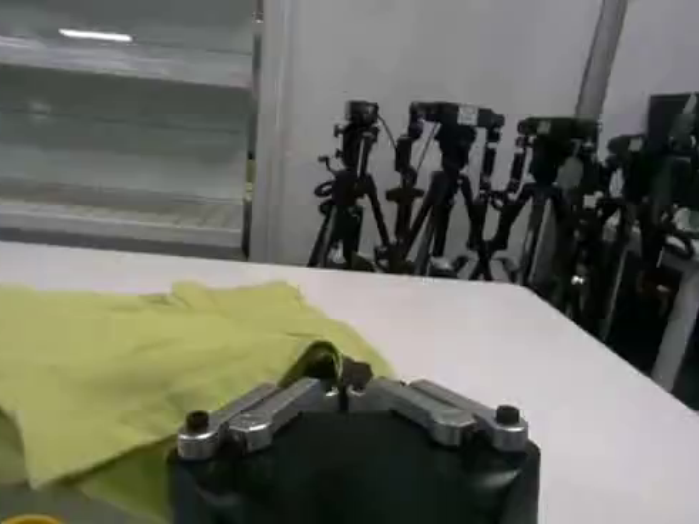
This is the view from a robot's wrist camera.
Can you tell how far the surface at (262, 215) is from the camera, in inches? Approximately 61.0 inches.
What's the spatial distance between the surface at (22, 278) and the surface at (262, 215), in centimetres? Approximately 103.0 centimetres.
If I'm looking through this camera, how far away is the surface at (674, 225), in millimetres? Approximately 1237 millimetres.
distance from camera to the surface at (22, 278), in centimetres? Approximately 53.8 centimetres.
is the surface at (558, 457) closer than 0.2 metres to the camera Nope.
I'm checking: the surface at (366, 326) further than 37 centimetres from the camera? Yep.
